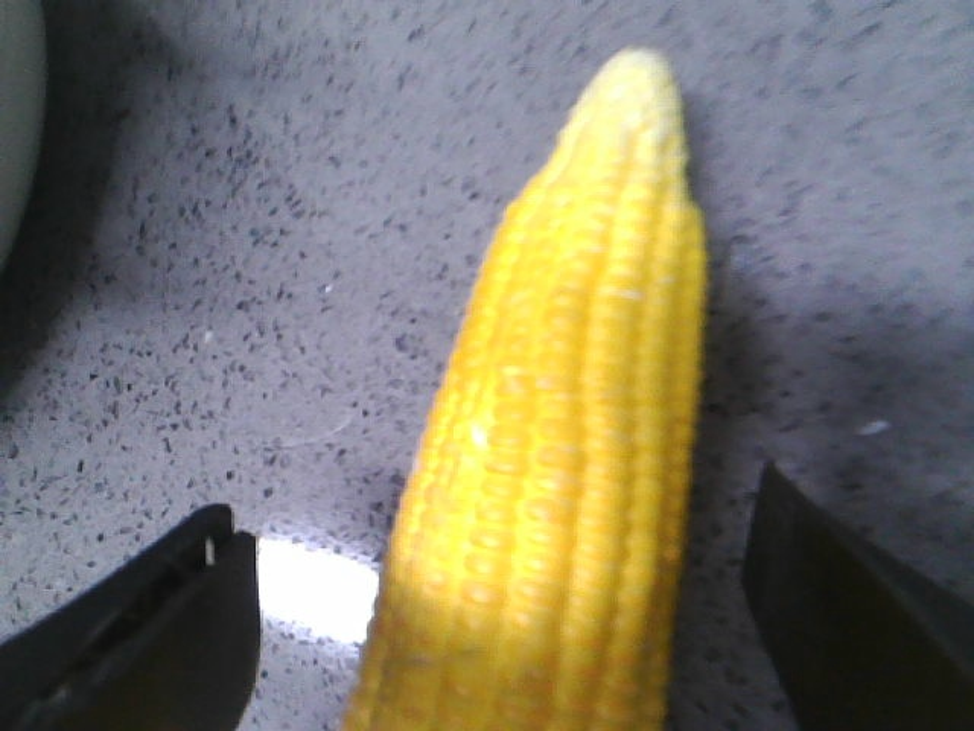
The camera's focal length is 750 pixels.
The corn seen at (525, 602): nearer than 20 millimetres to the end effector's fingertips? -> yes
